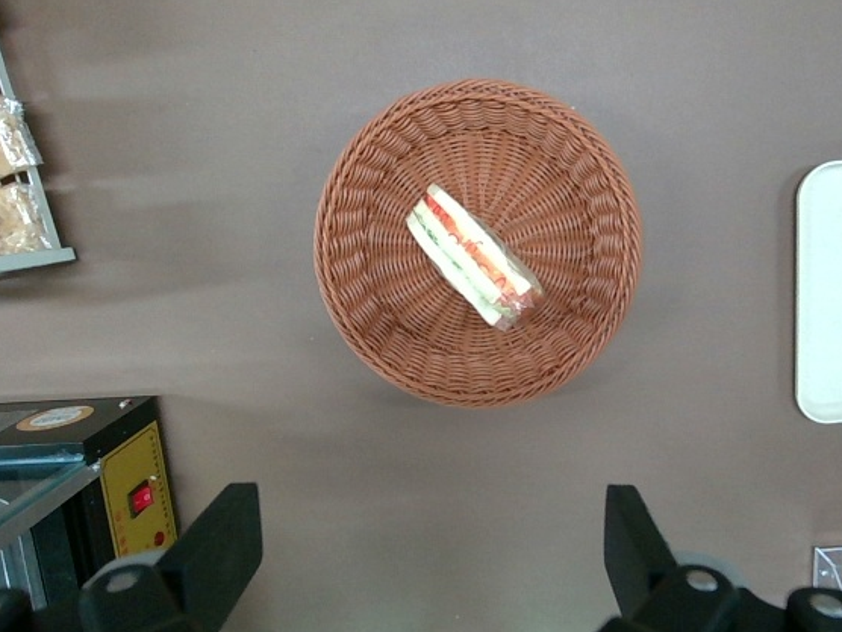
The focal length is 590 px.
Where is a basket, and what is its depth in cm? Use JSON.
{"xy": [523, 161], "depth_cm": 55.1}
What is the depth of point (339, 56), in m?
0.547
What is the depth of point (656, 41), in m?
0.543
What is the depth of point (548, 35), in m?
0.542
